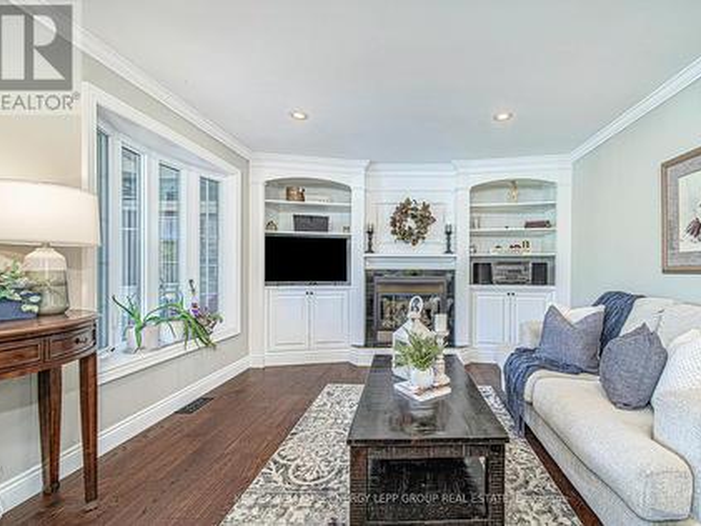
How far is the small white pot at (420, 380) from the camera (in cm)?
211.1
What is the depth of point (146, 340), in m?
2.924
